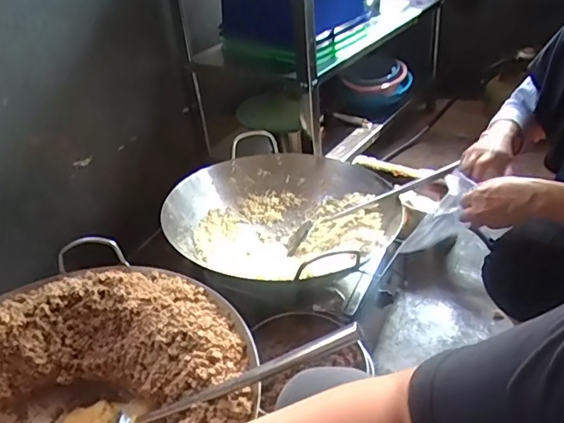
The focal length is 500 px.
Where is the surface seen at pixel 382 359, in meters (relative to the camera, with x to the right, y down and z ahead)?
(0.218, 0.323, 1.079)

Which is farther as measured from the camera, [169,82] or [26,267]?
[169,82]

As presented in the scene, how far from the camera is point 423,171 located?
1.293 metres

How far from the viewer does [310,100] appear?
4.176 ft

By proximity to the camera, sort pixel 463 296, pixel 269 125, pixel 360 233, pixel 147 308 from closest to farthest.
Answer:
pixel 147 308 < pixel 360 233 < pixel 463 296 < pixel 269 125

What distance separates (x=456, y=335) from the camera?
3.666 ft

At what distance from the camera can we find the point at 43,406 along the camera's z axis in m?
0.869

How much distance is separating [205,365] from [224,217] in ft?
1.734

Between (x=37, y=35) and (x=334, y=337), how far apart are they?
936 mm

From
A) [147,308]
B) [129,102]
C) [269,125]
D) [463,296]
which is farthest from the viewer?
[269,125]

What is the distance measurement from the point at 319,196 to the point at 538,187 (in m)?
0.613

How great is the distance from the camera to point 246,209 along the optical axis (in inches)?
49.23

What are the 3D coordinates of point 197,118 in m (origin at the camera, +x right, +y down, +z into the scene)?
(-0.260, -0.287, 1.529)

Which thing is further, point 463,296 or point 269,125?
point 269,125

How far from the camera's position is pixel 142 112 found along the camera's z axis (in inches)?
54.60

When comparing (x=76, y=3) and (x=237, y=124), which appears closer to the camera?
(x=76, y=3)

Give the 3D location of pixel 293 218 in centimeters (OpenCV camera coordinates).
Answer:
(2.8, 1.9, 124.7)

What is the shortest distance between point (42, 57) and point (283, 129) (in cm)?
66.4

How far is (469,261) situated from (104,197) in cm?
97.3

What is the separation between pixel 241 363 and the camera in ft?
2.464

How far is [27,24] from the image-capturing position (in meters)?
1.067

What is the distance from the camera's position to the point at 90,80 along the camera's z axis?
123.5 centimetres

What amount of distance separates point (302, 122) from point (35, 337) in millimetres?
831
